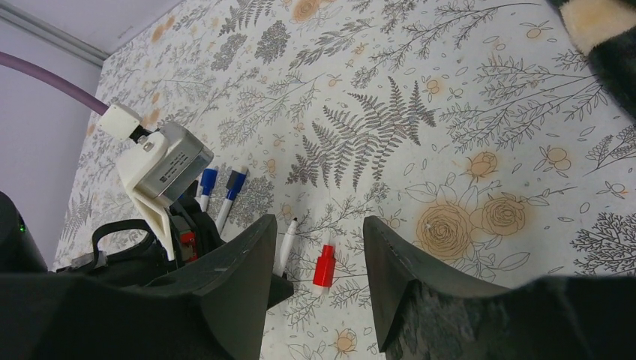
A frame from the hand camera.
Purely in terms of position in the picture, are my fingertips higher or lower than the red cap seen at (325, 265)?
Higher
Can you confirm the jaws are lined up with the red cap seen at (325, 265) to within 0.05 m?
No
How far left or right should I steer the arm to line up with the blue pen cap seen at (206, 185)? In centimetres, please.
14.0 cm left
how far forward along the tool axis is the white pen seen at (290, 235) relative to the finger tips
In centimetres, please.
8.2 cm
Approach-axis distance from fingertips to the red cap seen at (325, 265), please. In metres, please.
0.041 m
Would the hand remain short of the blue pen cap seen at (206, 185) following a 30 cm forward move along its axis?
No
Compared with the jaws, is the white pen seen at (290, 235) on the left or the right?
Left
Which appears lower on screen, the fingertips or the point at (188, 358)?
The point at (188, 358)
